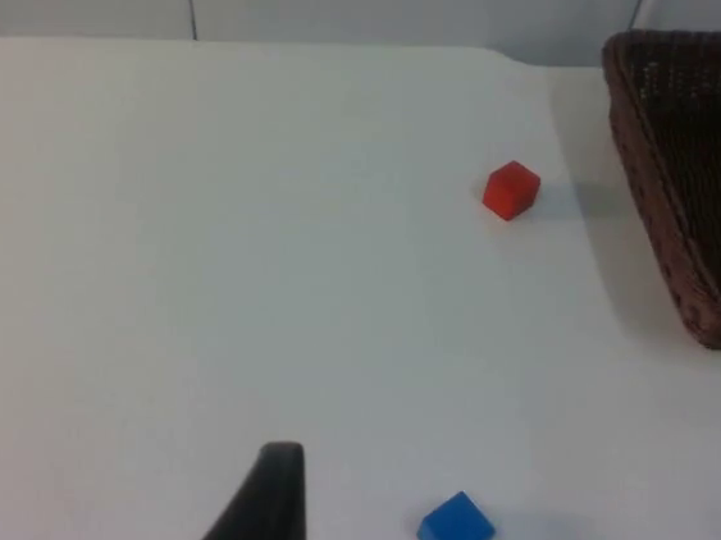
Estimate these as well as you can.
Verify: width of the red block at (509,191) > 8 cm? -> nope
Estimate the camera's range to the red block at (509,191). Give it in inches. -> approximately 22.6 in
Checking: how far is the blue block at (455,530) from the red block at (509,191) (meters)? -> approximately 0.258 m
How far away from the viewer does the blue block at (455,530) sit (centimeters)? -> approximately 42.3 cm
